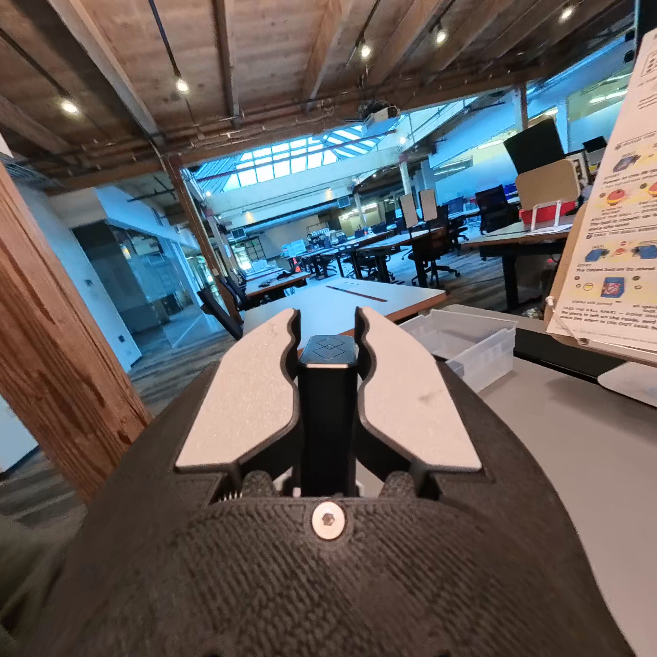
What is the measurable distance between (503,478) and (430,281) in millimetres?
4242

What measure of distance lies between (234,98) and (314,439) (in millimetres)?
5048

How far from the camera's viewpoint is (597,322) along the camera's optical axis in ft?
1.233

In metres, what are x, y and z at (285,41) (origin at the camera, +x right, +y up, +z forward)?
(-0.538, 3.629, 3.482)

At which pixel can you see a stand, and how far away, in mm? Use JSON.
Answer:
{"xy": [611, 248], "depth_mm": 377}

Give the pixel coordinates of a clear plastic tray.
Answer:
[473,341]

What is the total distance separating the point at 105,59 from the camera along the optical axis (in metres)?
2.662

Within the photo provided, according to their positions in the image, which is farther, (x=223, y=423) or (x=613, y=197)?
(x=613, y=197)

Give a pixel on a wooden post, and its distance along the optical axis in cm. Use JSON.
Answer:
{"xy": [53, 337], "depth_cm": 64.0}

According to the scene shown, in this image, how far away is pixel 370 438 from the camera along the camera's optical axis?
70 mm

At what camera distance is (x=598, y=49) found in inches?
189.61

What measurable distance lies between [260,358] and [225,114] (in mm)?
5871

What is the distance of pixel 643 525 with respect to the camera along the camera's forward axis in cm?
26.4

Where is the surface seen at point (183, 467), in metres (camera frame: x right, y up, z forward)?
(-0.033, -0.031, 0.062)

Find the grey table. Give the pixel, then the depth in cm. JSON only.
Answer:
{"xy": [551, 462], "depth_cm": 34.8}

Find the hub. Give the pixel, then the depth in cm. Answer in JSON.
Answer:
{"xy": [327, 409], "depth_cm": 11.3}

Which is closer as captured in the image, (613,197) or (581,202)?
(613,197)

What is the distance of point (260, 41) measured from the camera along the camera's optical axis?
334.8 cm

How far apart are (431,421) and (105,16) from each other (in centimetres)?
430.5

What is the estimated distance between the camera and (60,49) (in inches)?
104.74

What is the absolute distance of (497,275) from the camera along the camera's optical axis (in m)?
3.456

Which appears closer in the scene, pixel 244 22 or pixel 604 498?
pixel 604 498
